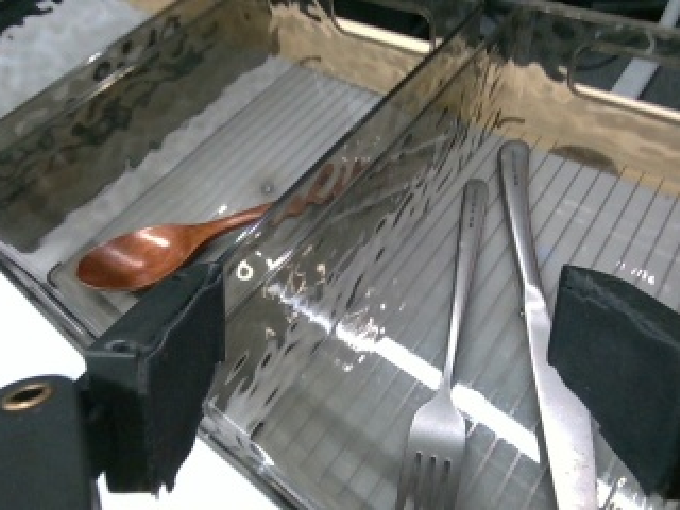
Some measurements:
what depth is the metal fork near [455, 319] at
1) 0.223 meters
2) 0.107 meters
1
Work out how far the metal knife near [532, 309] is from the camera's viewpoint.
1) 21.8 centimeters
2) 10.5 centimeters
1
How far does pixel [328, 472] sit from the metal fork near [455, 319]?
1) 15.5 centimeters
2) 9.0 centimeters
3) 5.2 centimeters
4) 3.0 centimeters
2
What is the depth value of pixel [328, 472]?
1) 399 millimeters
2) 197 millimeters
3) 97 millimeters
2
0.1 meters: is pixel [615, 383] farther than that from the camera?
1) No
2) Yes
1
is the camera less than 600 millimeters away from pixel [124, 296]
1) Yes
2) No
1
